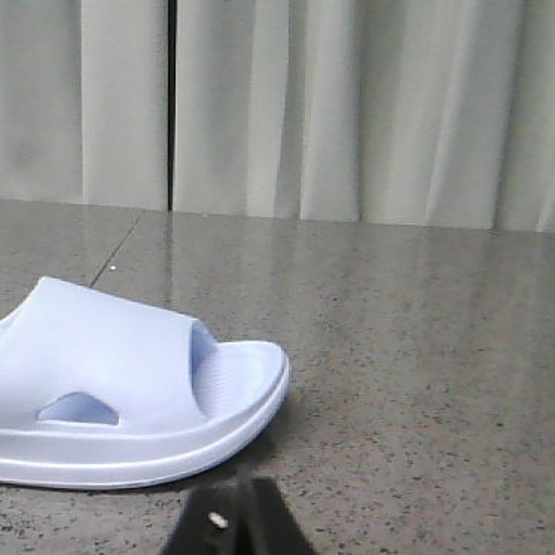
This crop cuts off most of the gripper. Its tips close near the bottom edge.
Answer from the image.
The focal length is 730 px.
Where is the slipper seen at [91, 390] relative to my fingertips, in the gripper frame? 0.055 m to the left, then 0.049 m down, then 0.164 m forward
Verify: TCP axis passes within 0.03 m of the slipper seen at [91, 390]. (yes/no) No
